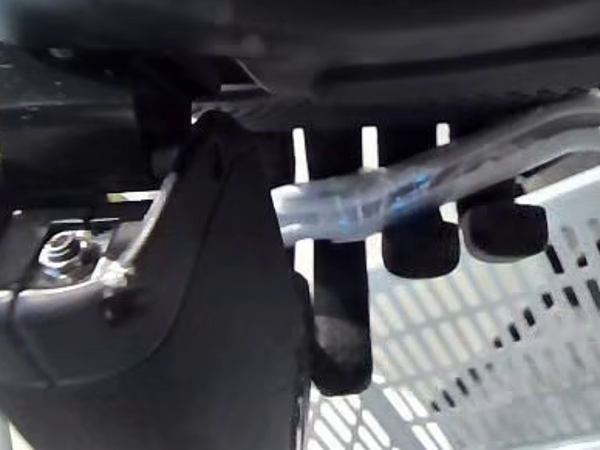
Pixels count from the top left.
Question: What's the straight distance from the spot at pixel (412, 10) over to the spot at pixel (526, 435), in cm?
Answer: About 39.8 centimeters, straight-line.

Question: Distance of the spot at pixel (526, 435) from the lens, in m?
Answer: I'd estimate 0.365 meters.

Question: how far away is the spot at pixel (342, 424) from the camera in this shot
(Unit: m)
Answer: It's 0.342 meters away.

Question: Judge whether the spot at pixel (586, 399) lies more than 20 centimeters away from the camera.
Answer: Yes

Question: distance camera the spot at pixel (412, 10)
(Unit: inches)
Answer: 1.9 inches, roughly.

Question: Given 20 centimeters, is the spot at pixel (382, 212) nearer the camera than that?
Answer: Yes

